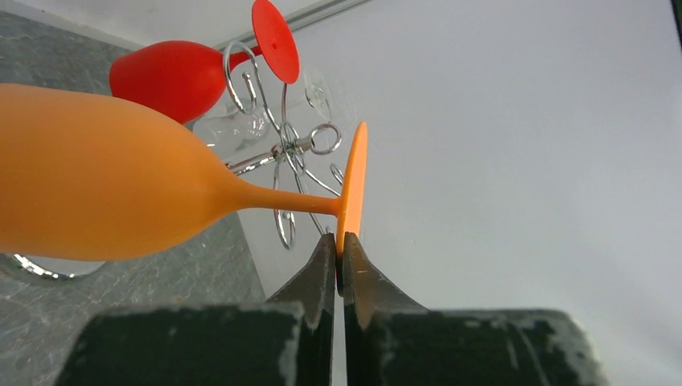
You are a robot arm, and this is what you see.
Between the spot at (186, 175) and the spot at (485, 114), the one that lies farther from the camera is the spot at (485, 114).
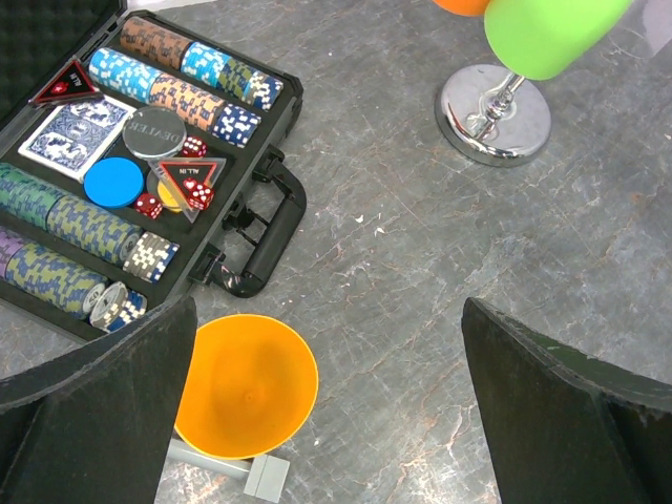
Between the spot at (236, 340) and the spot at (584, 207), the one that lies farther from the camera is the spot at (584, 207).
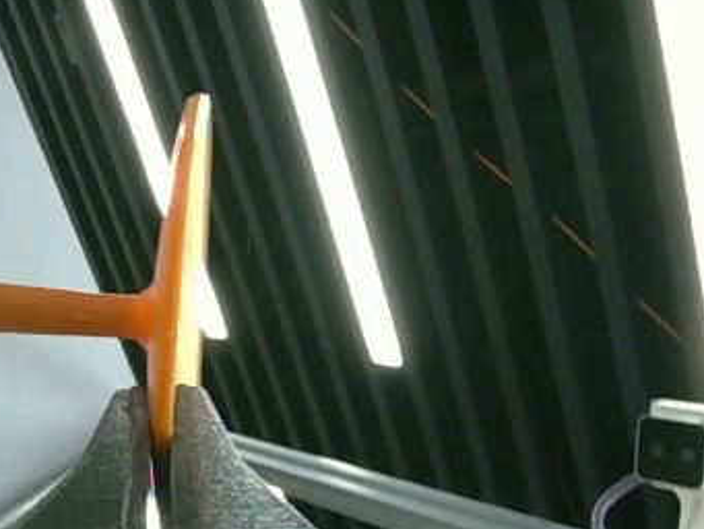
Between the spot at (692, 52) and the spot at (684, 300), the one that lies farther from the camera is the spot at (684, 300).
